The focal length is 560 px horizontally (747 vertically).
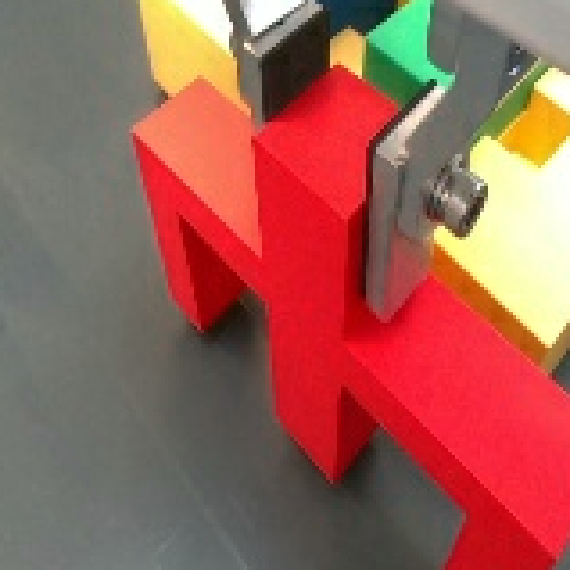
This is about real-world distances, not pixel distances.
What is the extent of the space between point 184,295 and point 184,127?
0.188 ft

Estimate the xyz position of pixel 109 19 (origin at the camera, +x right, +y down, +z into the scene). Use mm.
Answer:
(-105, -119, 351)

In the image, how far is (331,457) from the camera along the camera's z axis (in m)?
0.20

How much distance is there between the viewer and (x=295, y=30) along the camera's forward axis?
139 mm

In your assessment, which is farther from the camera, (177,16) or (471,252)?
(177,16)

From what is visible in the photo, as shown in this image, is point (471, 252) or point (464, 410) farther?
point (471, 252)

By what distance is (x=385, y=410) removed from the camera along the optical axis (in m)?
0.15

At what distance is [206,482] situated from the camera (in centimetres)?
20.9

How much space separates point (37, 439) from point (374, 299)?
5.82 inches

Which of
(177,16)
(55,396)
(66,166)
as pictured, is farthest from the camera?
(66,166)

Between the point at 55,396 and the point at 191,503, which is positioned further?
the point at 55,396

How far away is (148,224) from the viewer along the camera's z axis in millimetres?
272

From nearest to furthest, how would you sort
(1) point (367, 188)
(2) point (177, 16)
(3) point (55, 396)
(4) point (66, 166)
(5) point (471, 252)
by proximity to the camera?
1. (1) point (367, 188)
2. (5) point (471, 252)
3. (3) point (55, 396)
4. (2) point (177, 16)
5. (4) point (66, 166)

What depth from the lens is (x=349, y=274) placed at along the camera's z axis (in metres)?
0.14

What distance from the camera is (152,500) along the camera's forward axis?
0.21m

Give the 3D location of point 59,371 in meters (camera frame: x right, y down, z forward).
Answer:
(-0.094, 0.027, 0.234)

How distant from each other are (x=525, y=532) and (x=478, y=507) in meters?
0.01

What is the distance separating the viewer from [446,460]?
0.14 meters

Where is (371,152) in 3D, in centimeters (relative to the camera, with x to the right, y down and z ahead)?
(1.9, -2.1, 12.2)

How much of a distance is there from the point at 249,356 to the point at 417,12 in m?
0.12

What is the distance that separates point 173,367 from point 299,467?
62 mm

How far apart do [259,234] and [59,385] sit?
11.7 centimetres

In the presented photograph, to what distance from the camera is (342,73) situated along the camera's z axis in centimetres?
15.4
